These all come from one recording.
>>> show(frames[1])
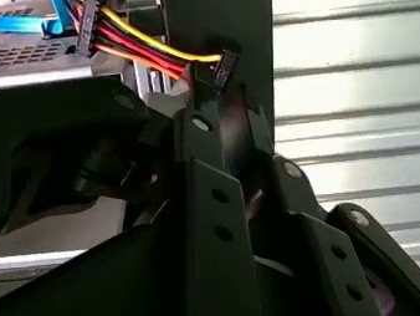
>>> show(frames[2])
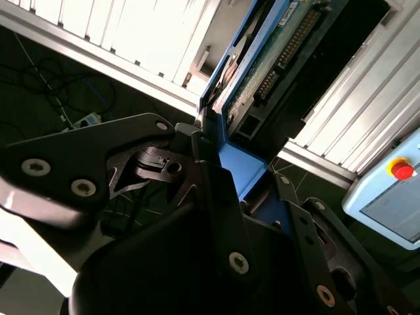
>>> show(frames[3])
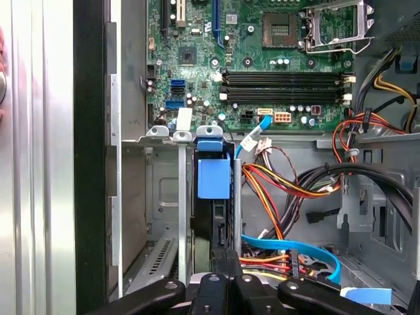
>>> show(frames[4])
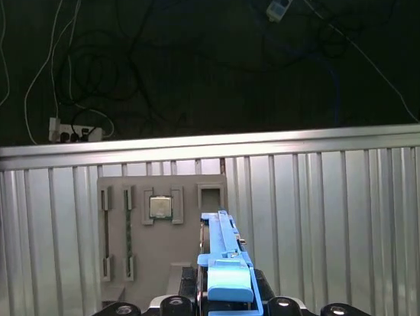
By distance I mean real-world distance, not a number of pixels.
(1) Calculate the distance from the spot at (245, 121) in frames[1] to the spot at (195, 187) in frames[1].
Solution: 5.8 cm
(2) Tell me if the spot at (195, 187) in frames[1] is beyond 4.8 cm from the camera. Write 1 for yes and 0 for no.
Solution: 1
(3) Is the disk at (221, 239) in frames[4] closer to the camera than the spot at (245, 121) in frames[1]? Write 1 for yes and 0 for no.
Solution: 0
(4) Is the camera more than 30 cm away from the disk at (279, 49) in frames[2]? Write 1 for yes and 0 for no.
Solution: 0
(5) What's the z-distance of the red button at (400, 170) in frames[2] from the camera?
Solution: 42.1 cm
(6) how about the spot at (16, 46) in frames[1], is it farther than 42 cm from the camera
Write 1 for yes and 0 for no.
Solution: 0
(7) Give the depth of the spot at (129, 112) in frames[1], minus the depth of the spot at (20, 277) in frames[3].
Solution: -22.7 cm
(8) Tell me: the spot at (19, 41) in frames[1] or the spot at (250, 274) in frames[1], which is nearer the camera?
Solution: the spot at (250, 274) in frames[1]
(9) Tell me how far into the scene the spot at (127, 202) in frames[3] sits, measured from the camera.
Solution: 25.1 cm
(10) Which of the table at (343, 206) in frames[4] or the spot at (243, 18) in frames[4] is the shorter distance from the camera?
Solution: the table at (343, 206) in frames[4]
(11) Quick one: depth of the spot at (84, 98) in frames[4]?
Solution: 129.9 cm
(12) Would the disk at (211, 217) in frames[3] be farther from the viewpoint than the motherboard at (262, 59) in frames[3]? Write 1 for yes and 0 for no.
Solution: 0
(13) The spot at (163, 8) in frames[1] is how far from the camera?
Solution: 16.4 cm
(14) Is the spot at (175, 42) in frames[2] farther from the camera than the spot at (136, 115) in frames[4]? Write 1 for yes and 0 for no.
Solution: 0
